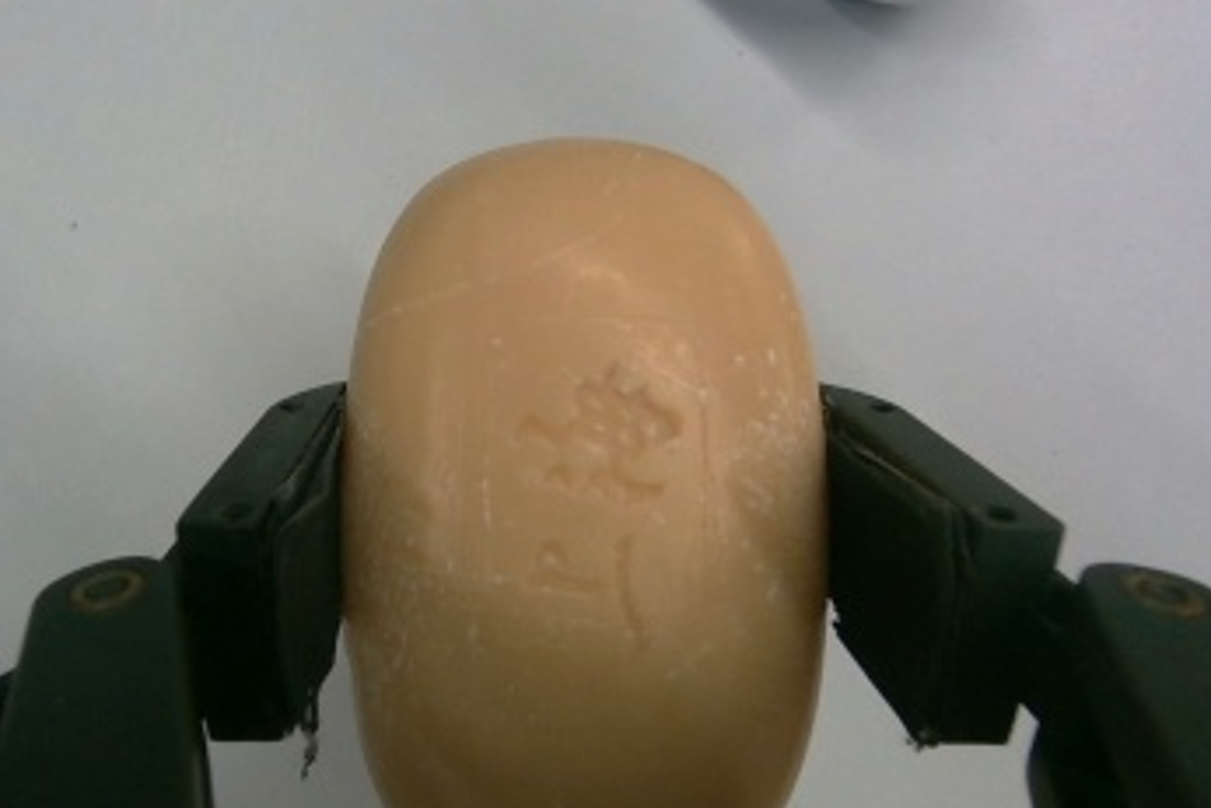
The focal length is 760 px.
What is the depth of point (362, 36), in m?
0.205
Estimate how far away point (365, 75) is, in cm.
20.3
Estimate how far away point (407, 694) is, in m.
0.078
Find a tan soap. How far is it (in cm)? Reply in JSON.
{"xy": [582, 435], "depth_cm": 7.6}
